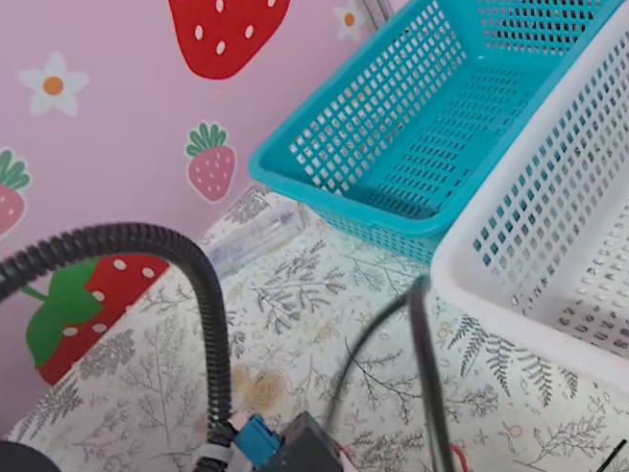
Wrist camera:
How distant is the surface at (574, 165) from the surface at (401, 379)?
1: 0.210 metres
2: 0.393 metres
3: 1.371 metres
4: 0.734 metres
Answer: 1
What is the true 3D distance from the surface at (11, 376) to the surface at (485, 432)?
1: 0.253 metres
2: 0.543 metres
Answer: 2
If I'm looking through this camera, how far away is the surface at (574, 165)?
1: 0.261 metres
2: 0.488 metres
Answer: 2
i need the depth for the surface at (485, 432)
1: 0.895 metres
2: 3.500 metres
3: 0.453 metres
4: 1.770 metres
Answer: 3
